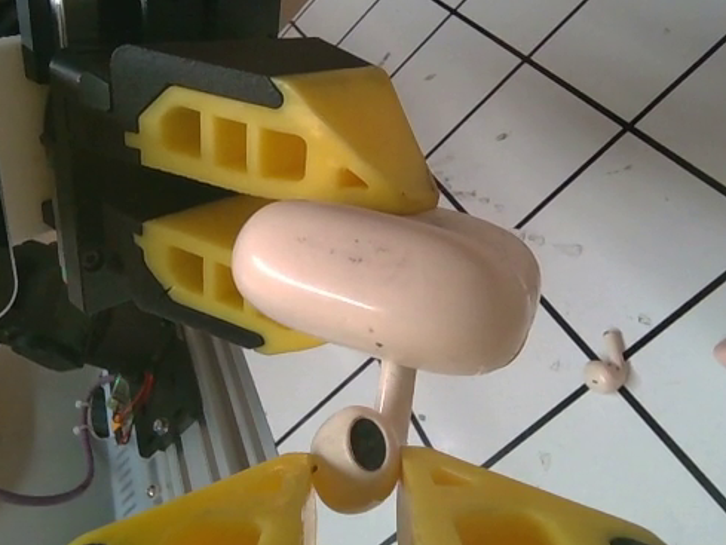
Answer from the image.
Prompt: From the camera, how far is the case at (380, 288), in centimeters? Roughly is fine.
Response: Approximately 9 centimeters.

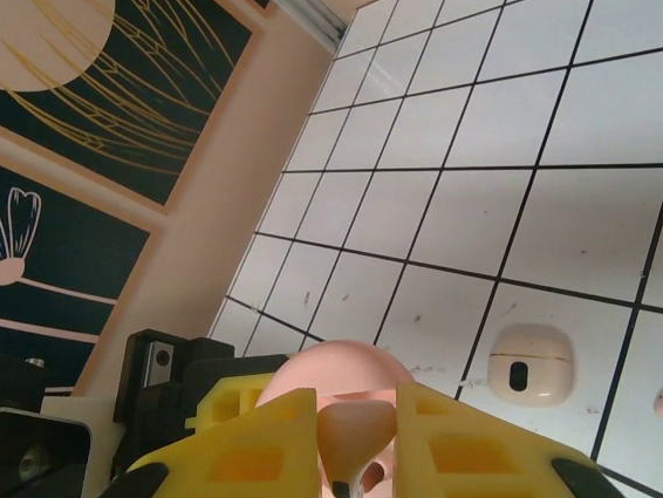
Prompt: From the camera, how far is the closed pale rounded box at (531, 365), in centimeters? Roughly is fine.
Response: Approximately 29 centimeters.

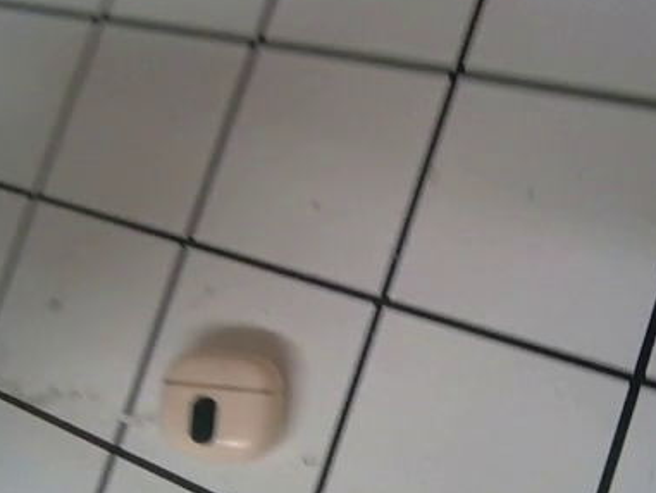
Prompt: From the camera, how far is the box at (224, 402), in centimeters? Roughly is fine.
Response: Approximately 26 centimeters.

